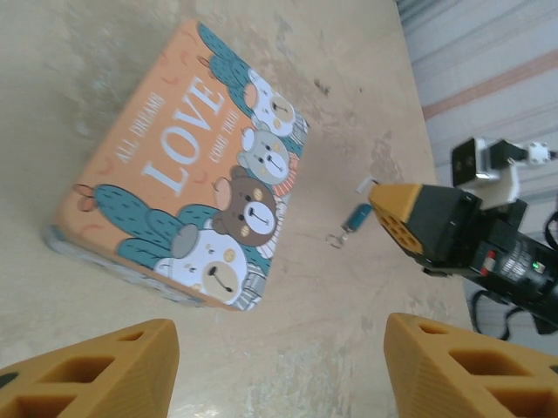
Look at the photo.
What lateral correction lines the TCP up with the box at (177, 204)? In metres, please. Tell me briefly.
Roughly 0.062 m to the left.
From where this photo was taken, how far away is the box at (177, 204)? In metres, please. Tell me briefly.
Close to 0.201 m.
